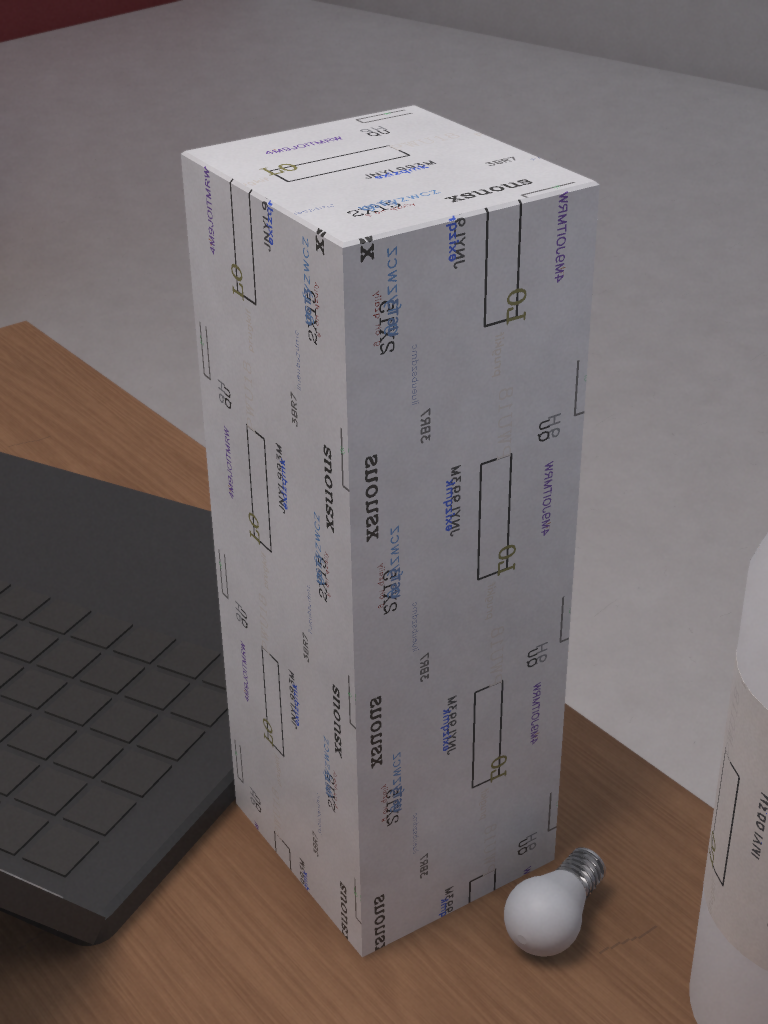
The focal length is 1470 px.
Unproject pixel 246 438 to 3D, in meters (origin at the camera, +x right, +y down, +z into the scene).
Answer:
(-0.035, -0.019, 0.377)

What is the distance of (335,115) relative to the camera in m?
3.44

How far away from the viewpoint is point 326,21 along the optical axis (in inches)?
166.75

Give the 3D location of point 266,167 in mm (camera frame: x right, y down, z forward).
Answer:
(-28, -82, 348)

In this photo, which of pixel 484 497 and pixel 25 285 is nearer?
pixel 484 497

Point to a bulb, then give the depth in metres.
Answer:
(553, 904), 0.407 metres

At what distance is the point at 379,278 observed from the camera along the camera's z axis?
1.031 ft

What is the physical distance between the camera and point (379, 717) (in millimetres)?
376

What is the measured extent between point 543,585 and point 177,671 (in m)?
0.17

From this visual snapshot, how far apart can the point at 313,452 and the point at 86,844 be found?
163mm

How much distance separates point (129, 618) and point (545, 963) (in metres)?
0.21

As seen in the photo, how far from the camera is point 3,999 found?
40.6cm

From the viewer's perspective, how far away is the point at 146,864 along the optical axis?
43.4 centimetres

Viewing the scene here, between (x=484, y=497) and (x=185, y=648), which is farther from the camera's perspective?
(x=185, y=648)

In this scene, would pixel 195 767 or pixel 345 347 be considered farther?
pixel 195 767

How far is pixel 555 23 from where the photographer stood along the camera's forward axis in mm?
3912

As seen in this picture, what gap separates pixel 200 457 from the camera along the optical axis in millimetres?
666

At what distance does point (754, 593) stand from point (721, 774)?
5.7 centimetres
